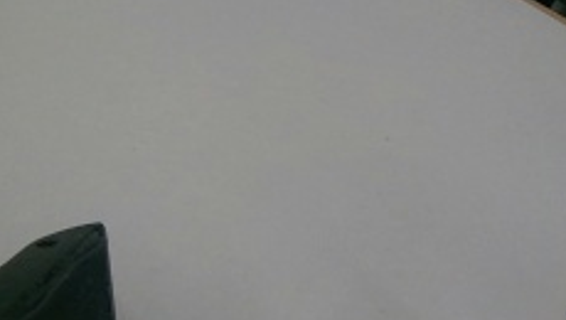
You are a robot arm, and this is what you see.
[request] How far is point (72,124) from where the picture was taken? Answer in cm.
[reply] around 17.6 centimeters
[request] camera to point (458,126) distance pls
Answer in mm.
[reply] around 249 millimeters
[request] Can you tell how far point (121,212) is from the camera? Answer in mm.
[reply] around 155 millimeters
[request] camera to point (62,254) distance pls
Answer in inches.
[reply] around 3.1 inches
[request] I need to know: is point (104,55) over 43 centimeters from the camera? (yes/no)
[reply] no
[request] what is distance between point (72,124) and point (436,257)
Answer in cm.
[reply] around 12.8 centimeters
